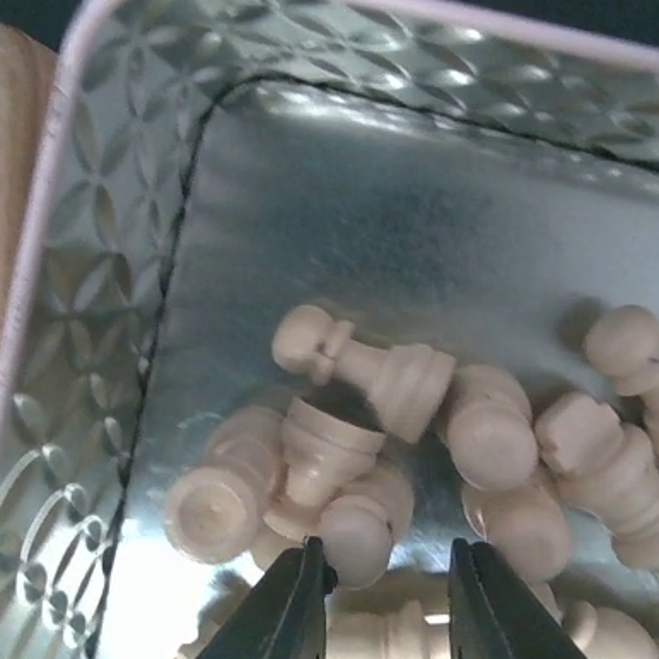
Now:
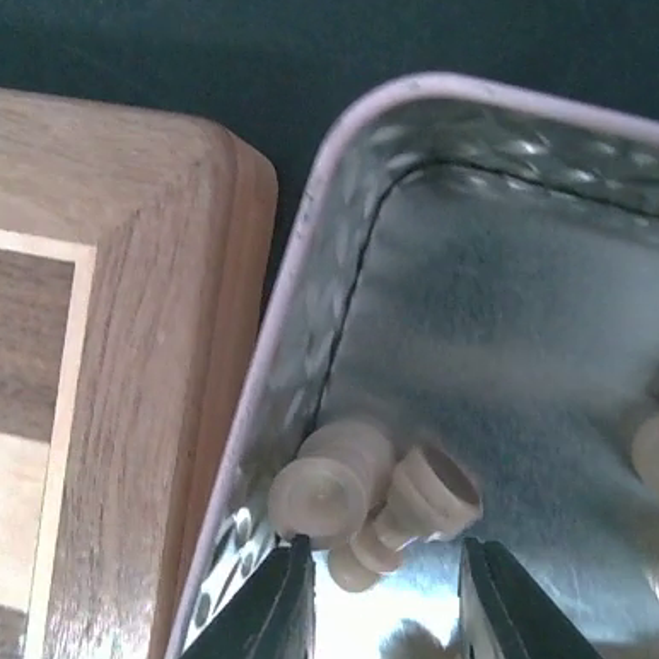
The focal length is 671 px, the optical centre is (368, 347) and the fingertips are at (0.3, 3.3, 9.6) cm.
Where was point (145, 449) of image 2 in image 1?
out of view
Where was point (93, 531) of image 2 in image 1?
out of view
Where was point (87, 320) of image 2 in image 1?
out of view
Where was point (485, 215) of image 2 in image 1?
[313, 134]
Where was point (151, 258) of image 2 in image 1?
out of view
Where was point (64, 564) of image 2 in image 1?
out of view
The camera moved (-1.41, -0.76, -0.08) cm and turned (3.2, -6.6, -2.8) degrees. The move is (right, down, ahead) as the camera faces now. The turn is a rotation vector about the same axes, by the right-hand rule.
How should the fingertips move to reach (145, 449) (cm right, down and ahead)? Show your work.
Same point in image 1: out of view, so can't triangulate
Estimated depth ~ 10.6 cm
Right of the camera = (x - centre x) * depth / focal length = (145 - 368) * 10.6 / 671 = -3.5 cm
Down from the camera = (y - centre y) * depth / focal length = (449 - 347) * 10.6 / 671 = 1.6 cm
Offset = (right, down, depth) - fingertips = (-3.5, 1.6, 10.6) - (0.3, 3.3, 9.6) = (-3.8, -1.7, 1.0) cm
Would the fingertips close on that exact spot? no
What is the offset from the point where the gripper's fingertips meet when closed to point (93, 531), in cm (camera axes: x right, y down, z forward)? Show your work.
Same point in image 1: out of view, so can't triangulate
Estimated depth ~ 10.8 cm
Right of the camera = (x - centre x) * depth / focal length = (93 - 368) * 10.8 / 671 = -4.4 cm
Down from the camera = (y - centre y) * depth / focal length = (531 - 347) * 10.8 / 671 = 3.0 cm
Offset = (right, down, depth) - fingertips = (-4.4, 3.0, 10.8) - (0.3, 3.3, 9.6) = (-4.7, -0.3, 1.2) cm
Would the fingertips close on that exact spot? maybe
